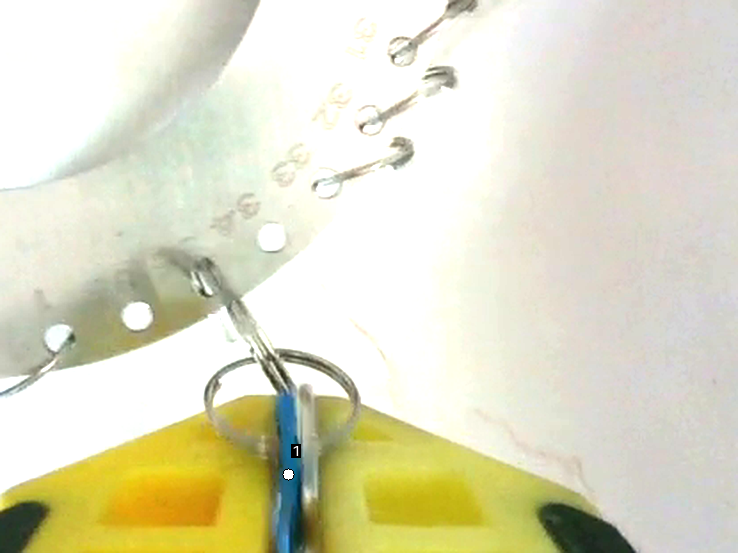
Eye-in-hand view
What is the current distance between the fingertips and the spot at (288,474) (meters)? Approx. 0.025 m.
